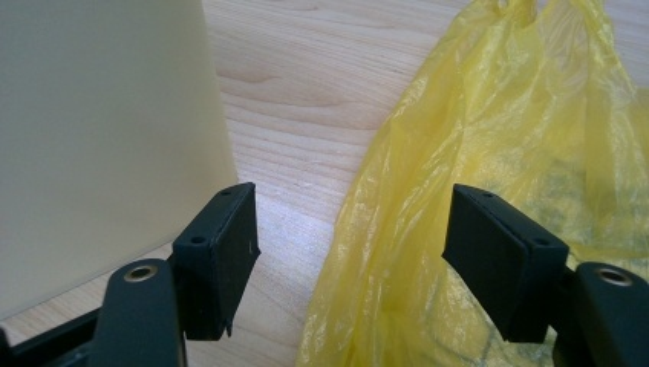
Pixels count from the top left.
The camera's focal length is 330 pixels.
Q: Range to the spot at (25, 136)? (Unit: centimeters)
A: Around 9.3 centimeters.
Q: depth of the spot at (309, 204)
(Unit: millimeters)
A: Somewhere near 158 millimeters.
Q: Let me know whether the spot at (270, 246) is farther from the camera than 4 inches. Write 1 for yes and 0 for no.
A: 1
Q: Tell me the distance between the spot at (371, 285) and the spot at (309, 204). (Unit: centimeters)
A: Roughly 5.0 centimeters in a straight line.
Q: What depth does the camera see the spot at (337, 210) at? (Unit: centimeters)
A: About 15.6 centimeters.
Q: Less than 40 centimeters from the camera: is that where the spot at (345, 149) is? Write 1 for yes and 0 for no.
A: 1
